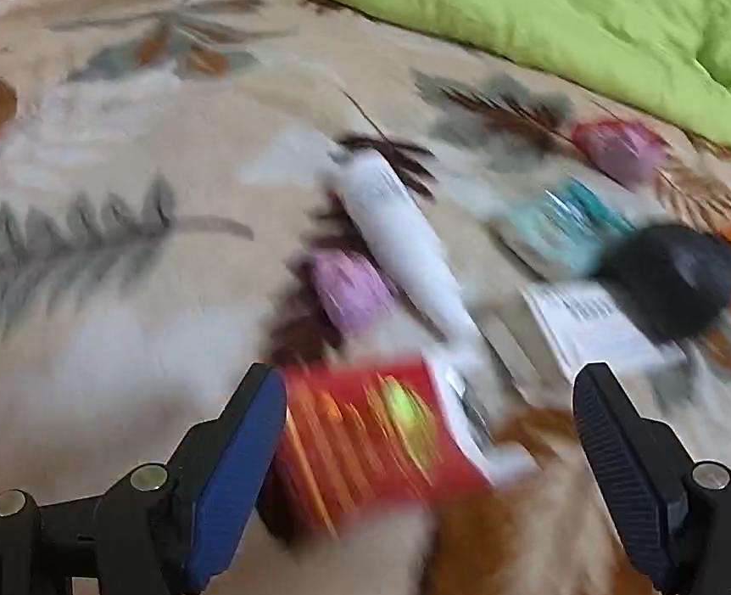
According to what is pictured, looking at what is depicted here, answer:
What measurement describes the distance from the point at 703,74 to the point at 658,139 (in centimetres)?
33.0

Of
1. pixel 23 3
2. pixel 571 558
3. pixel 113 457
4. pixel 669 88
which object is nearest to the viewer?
pixel 113 457

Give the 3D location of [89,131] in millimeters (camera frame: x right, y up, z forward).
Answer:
(-145, 79, 232)

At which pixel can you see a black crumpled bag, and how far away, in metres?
(673, 274), 0.226 metres

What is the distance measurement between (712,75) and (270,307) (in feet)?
2.149

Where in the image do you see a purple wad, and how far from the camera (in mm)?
[351, 295], 207 mm

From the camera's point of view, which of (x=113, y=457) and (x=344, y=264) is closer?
(x=113, y=457)

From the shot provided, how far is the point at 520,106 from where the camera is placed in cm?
38.2

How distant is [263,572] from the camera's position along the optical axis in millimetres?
148

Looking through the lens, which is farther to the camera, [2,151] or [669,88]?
[669,88]

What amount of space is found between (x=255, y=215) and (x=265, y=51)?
15.3 centimetres

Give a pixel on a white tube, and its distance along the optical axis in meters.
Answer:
(402, 249), 0.229 meters

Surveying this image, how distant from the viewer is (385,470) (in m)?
0.162

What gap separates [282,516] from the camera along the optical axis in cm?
16.1

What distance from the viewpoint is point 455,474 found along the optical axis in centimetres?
17.0

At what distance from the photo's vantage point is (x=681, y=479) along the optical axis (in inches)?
2.71

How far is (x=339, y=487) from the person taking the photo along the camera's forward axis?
0.153m

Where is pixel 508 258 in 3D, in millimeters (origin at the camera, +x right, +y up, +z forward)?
(77, 20, 273)

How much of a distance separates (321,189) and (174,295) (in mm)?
92

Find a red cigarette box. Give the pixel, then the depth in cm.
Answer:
(376, 444), 16.7 cm

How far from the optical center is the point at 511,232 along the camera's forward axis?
0.271 meters
